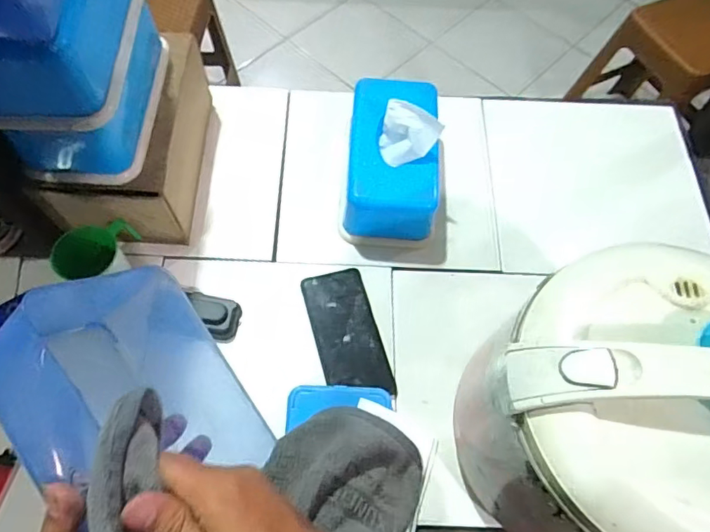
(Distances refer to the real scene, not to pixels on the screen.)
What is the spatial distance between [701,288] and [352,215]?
1.204 ft

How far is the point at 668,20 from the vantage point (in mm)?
1590

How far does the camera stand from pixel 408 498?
0.382 meters

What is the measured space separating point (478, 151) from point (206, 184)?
15.95 inches

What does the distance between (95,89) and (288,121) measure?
35.3cm

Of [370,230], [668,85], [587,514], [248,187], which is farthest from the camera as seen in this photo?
[668,85]

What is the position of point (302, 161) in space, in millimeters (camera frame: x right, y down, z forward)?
(-79, -155, 755)

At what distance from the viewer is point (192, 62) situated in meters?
0.659

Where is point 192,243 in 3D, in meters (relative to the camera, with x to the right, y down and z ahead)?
(-0.219, -0.030, 0.679)

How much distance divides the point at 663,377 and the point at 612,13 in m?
2.217

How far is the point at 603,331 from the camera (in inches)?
15.23

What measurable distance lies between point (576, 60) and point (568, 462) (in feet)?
7.180

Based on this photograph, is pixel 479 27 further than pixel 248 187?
Yes

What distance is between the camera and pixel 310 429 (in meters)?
0.368

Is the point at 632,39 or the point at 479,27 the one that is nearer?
the point at 632,39

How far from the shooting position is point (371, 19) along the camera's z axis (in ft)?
7.268

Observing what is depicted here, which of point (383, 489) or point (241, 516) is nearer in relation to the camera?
point (241, 516)

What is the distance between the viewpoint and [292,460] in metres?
0.357

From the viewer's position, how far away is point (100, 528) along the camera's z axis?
0.234 metres

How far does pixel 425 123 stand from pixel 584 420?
1.296 feet

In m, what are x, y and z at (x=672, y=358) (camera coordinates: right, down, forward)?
(0.209, 0.062, 0.350)

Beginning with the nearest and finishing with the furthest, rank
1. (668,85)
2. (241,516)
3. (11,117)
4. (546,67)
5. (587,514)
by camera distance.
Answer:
1. (241,516)
2. (587,514)
3. (11,117)
4. (668,85)
5. (546,67)

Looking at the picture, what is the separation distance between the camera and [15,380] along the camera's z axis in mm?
305
